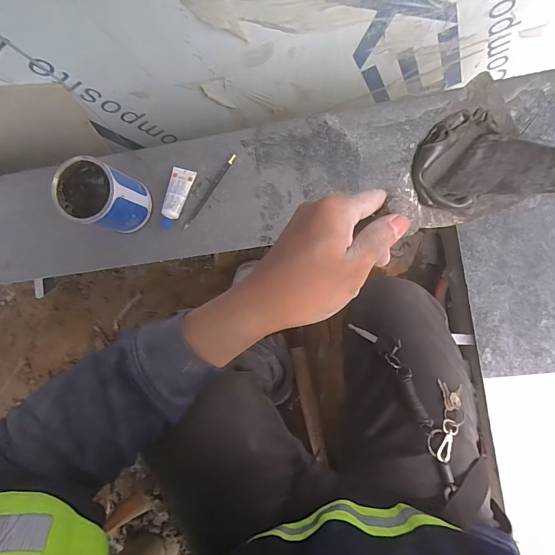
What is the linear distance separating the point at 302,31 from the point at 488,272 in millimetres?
549

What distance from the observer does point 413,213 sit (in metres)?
0.256

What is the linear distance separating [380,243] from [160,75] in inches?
27.05

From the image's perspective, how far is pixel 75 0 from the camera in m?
0.544

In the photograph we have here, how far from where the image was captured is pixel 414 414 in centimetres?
43.5

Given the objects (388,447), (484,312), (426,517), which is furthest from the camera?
(484,312)

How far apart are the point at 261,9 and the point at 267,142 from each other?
228 millimetres

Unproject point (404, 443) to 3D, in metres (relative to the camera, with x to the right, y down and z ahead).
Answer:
(0.163, 0.212, 0.441)

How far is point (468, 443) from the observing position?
435 millimetres

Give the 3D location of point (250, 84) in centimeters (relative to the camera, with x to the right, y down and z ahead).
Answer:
(-6.1, -43.3, 77.6)

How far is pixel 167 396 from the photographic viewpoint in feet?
0.744

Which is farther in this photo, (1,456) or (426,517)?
(426,517)

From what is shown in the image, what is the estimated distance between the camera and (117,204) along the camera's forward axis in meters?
0.545

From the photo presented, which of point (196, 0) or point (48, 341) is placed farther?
point (48, 341)

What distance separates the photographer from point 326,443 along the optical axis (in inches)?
29.10

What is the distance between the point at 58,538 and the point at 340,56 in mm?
853

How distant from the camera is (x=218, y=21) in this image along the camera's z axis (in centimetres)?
60.0

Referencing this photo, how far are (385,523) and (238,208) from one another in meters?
0.501

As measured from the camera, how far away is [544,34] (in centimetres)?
74.6

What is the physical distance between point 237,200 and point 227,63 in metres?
0.304

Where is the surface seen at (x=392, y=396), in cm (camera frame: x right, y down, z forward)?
(15.2, 15.7, 45.7)

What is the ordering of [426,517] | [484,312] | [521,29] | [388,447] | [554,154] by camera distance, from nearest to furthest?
[554,154], [426,517], [388,447], [484,312], [521,29]
